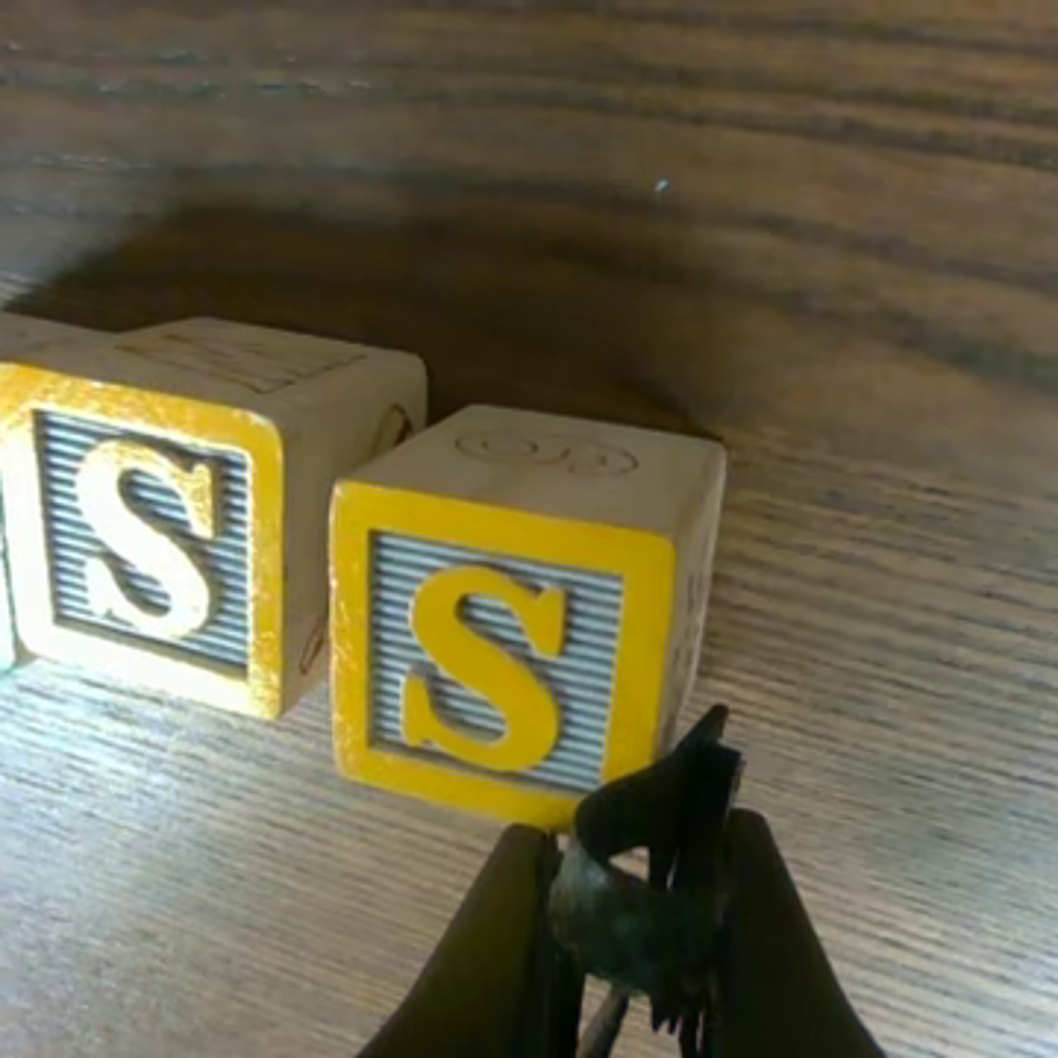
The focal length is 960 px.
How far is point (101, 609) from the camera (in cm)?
9.3
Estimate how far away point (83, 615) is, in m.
0.094
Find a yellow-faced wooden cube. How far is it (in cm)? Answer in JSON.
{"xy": [527, 527], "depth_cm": 7.8}
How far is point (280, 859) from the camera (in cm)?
14.2
